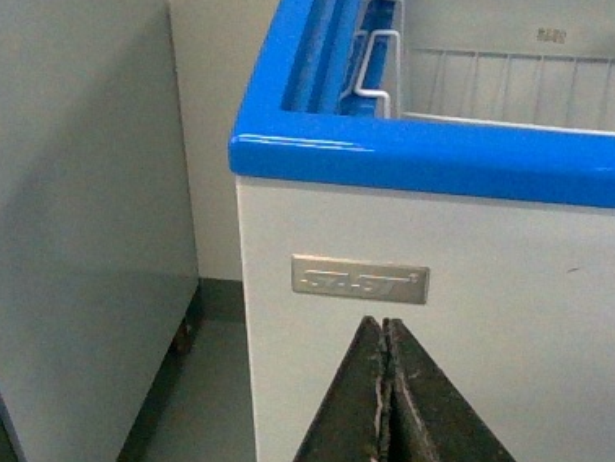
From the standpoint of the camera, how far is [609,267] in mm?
313

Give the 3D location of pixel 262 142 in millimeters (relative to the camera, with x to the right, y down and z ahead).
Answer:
(-21, -41, 299)

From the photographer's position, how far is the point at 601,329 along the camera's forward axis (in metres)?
0.34

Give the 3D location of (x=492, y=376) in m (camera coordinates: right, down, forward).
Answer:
(0.103, 0.081, 0.364)

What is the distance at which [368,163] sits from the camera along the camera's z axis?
295 mm

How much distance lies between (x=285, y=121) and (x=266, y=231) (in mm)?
59

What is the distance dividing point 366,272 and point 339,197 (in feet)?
0.15

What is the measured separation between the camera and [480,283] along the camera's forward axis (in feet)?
1.08

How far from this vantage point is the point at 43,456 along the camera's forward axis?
725 mm

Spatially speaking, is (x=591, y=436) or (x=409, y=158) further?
(x=591, y=436)

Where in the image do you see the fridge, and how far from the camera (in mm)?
(532, 344), 347 mm

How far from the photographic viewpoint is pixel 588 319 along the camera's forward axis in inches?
13.10

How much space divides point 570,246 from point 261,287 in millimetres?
159

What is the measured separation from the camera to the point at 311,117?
1.018 feet

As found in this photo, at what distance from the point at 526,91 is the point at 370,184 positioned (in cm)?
58.0

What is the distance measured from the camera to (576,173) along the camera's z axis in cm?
28.1

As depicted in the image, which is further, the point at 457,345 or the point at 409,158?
the point at 457,345
